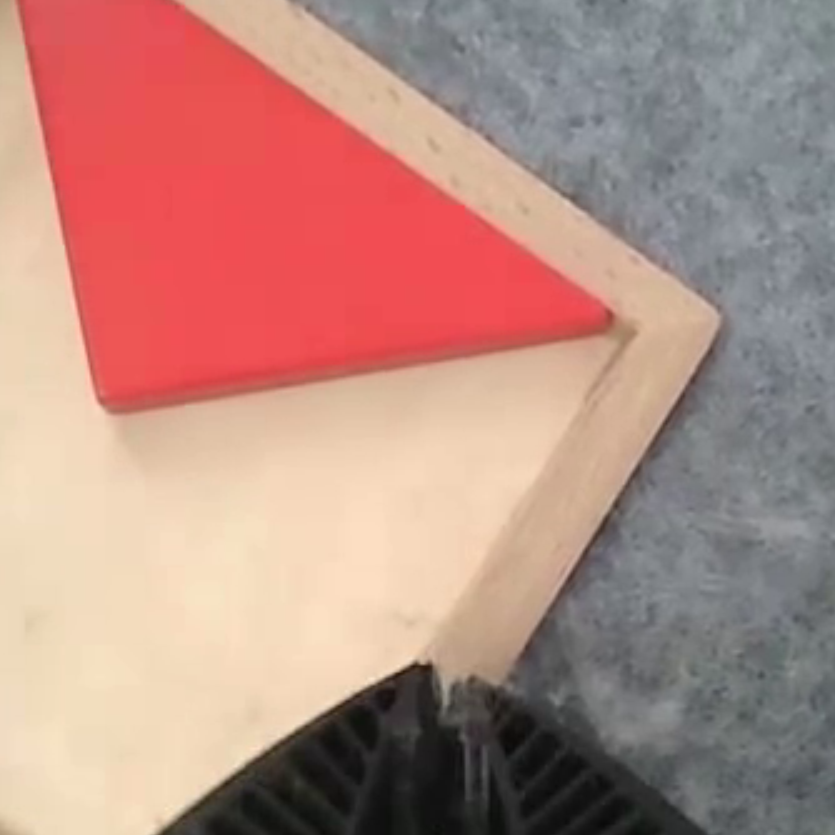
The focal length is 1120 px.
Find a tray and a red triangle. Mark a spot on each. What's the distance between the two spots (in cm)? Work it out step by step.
Tray: pixel (568, 488), depth ≈ 15.4 cm
Red triangle: pixel (243, 213), depth ≈ 14.8 cm
Offset in the image plane ≈ 5.6 cm
Depth offset = 15.4 - 14.8 = 0.6 cm
Total distance = √(offset in the image plane² + depth offset²) = √(5.6² + 0.6²) = 5.6 cm
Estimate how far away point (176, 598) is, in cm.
14.8
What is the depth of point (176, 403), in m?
0.149
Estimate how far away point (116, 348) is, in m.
0.143
